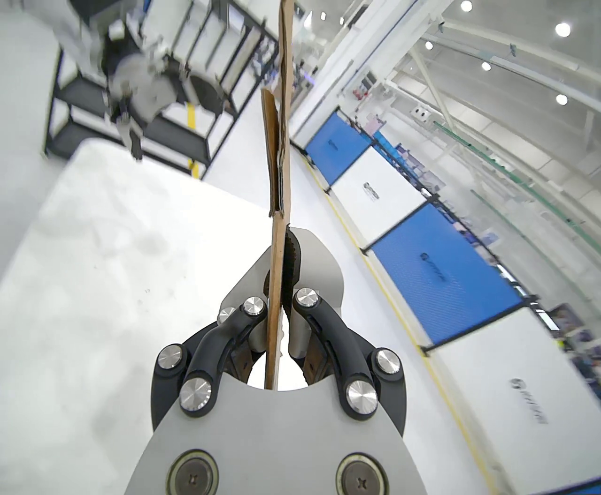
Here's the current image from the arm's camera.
For the surface at (483, 161) versus the flat carton at (278, 154), the deeper object is the surface at (483, 161).
In terms of distance to the camera, between the surface at (437, 90) and the surface at (21, 265) the larger belongs to the surface at (437, 90).
From where the picture was taken, the surface at (482, 472) is about 1.65 meters away.
The direct distance between the surface at (72, 123) and the surface at (21, 265) works out to 1.45 meters.
Looking through the camera, the surface at (431, 243) is about 2.53 meters away.
